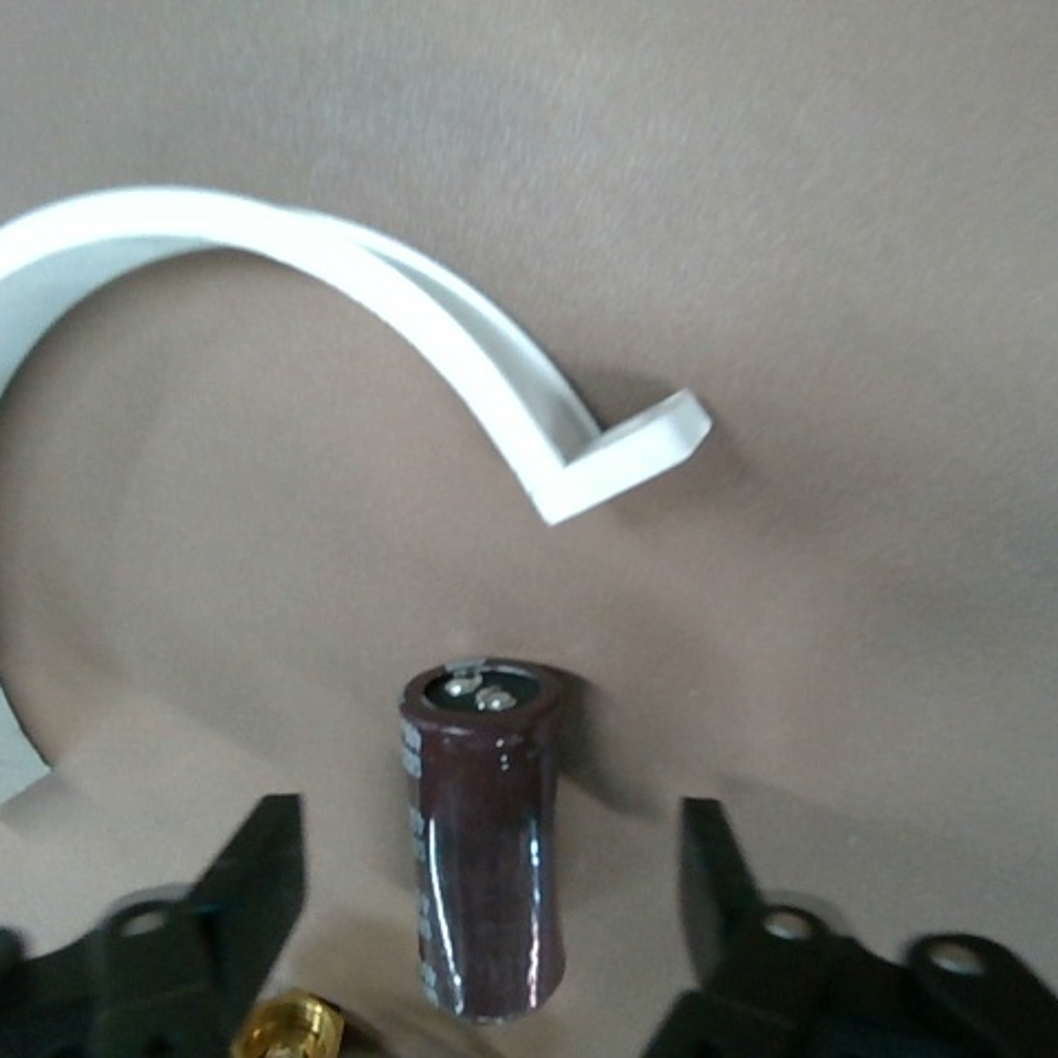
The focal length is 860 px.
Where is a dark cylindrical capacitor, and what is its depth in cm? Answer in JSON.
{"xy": [479, 717], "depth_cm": 14.8}
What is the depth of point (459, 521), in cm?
16.3
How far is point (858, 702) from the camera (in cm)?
15.4
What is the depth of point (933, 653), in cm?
14.9
